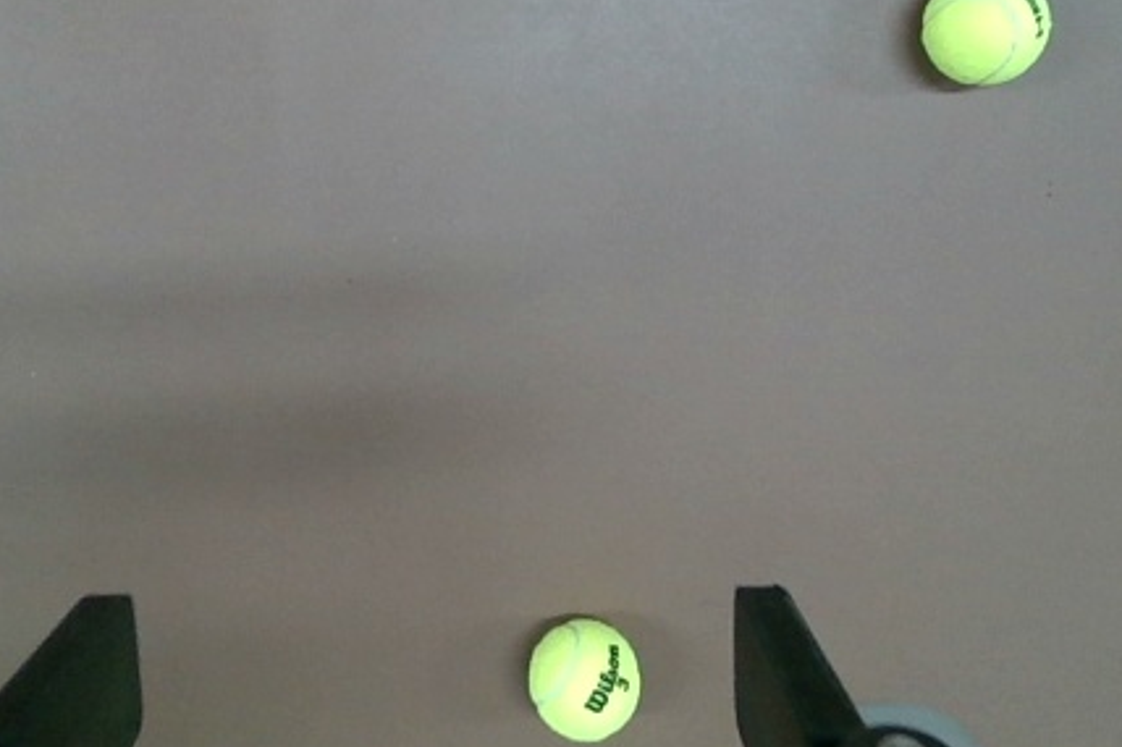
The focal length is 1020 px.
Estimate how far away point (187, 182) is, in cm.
61.3
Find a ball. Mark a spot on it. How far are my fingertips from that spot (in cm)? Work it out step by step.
Where the fingertips would meet: pixel (437, 603), depth ≈ 16.4 cm
Ball: pixel (585, 680), depth ≈ 59.9 cm
Forward = object depth - fingertip depth = 59.9 - 16.4 = 43.5 cm
Right of the fingertips ≈ 5.9 cm
Down from the fingertips ≈ 20.4 cm
Distance = √(forward² + right² + down²) = √(43.5² + 5.9² + 20.4²) = 48.4 cm
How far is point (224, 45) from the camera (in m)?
0.603
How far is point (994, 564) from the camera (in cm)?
65.3
